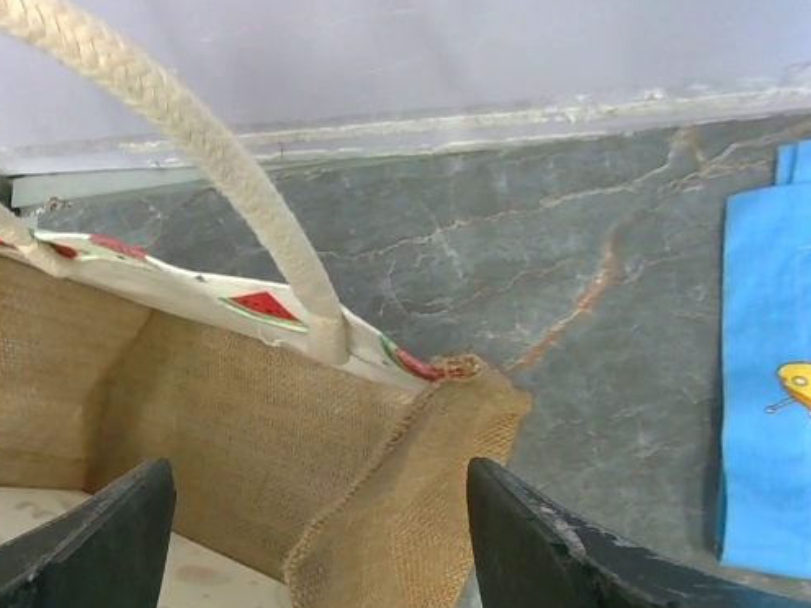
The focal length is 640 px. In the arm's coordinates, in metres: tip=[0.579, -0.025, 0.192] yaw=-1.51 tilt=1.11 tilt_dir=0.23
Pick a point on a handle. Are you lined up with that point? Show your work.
Handle: pixel (79, 40)
Going straight down, the gripper lands at: (385, 485)
Offset right in the picture ~ -0.014 m
Offset up in the picture ~ 0.064 m
Picture right, in the arm's axes = (cos(yaw), sin(yaw)) = (cos(-1.51), sin(-1.51)) = (0.061, -0.998)
Picture up, in the arm's axes = (-sin(yaw), cos(yaw)) = (0.998, 0.061)
Move = offset right * picture right + offset up * picture up = -0.014 * (0.061, -0.998) + 0.064 * (0.998, 0.061) = (0.063, 0.018) m
New position = tip + move = (0.579, -0.025) + (0.063, 0.018) = (0.642, -0.007) m
Length of the move = sqrt(0.063**2 + 0.018**2) = 0.066 m
Lined up (within 0.02 m)? 0.066 >= 0.02, so no
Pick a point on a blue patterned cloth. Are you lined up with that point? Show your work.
Blue patterned cloth: pixel (780, 329)
Going straight down, the gripper lands at: (385, 485)
Offset right in the picture ~ 0.148 m
Offset up in the picture ~ 0.065 m
Picture right, in the arm's axes = (cos(yaw), sin(yaw)) = (cos(-1.51), sin(-1.51)) = (0.061, -0.998)
Picture up, in the arm's axes = (-sin(yaw), cos(yaw)) = (0.998, 0.061)
Move = offset right * picture right + offset up * picture up = 0.148 * (0.061, -0.998) + 0.065 * (0.998, 0.061) = (0.074, -0.144) m
New position = tip + move = (0.579, -0.025) + (0.074, -0.144) = (0.653, -0.169) m
Length of the move = sqrt(0.074**2 + (-0.144)**2) = 0.162 m
Lined up (within 0.02 m)? 0.162 >= 0.02, so no
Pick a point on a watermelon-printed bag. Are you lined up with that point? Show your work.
Watermelon-printed bag: pixel (319, 447)
Going straight down, the gripper lands at: (385, 485)
Offset right in the picture ~ -0.060 m
Offset up in the picture ~ 0.026 m
Picture right, in the arm's axes = (cos(yaw), sin(yaw)) = (cos(-1.51), sin(-1.51)) = (0.061, -0.998)
Picture up, in the arm's axes = (-sin(yaw), cos(yaw)) = (0.998, 0.061)
Move = offset right * picture right + offset up * picture up = -0.060 * (0.061, -0.998) + 0.026 * (0.998, 0.061) = (0.022, 0.061) m
New position = tip + move = (0.579, -0.025) + (0.022, 0.061) = (0.601, 0.036) m
Length of the move = sqrt(0.022**2 + 0.061**2) = 0.065 m
Lined up (within 0.02 m)? 0.065 >= 0.02, so no
